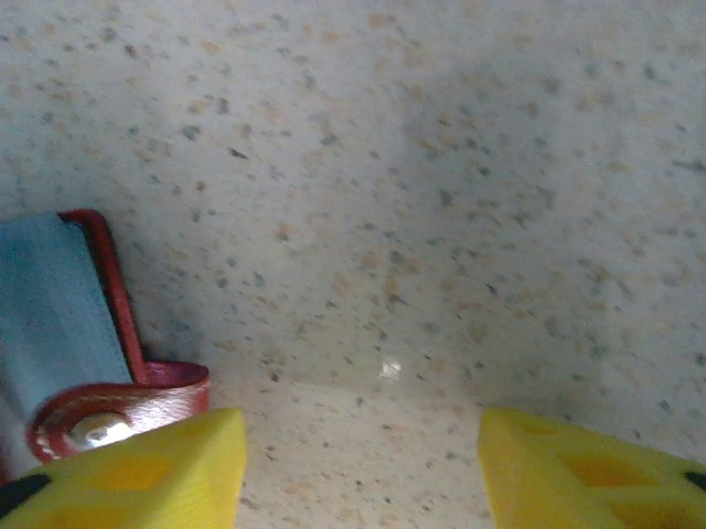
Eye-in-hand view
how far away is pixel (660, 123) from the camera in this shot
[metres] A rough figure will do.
0.07 m.
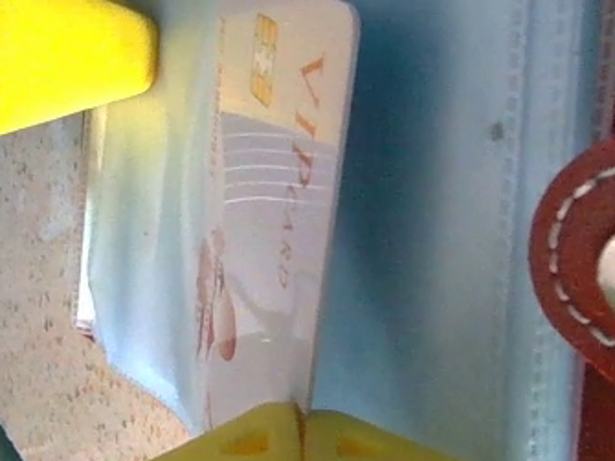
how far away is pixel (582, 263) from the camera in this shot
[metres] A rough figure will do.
0.07 m.
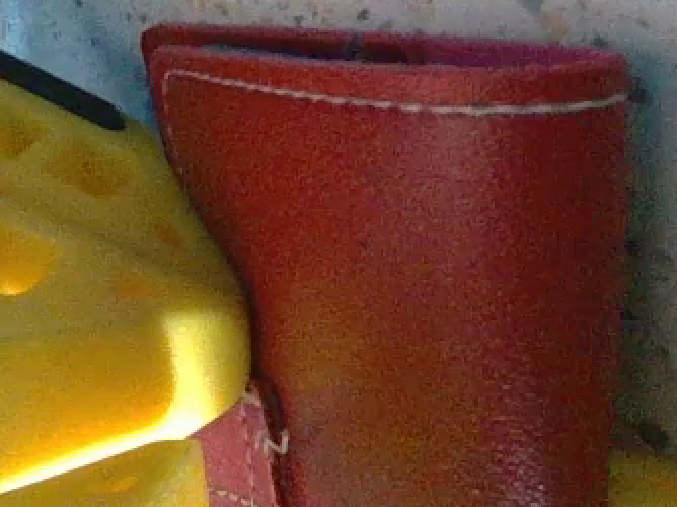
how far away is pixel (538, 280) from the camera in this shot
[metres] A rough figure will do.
0.07 m.
